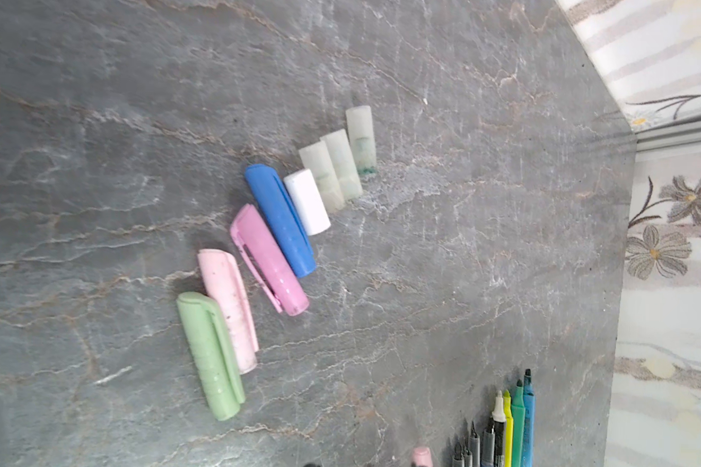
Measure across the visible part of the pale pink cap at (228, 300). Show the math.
Actual size ≈ 5.8 cm
Edges: (213, 248), (250, 371)
Size in pixels = sqrt((250 - 213)^2 + (371 - 248)^2) = 128 px
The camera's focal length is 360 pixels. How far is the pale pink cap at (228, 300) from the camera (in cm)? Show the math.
Distance = focal length * actual size / size in pixels = 360 * 5.8 / 128 = 16.3 cm
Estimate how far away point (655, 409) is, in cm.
67.2
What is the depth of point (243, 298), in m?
0.175
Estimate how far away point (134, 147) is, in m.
0.147
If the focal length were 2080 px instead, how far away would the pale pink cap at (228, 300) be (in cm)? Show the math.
Distance = focal length * actual size / size in pixels = 2080 * 5.8 / 128 = 94.2 cm
